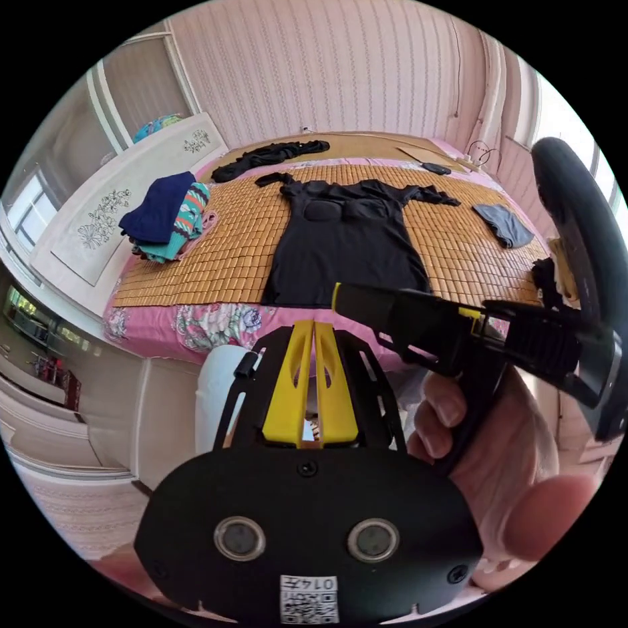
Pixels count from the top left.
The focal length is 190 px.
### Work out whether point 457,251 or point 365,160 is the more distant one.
Point 365,160.

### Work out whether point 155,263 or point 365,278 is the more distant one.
Point 155,263.

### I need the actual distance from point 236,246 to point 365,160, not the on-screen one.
33.5 inches.

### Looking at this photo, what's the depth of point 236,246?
21.6 inches.

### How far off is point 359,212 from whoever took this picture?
20.8 inches.

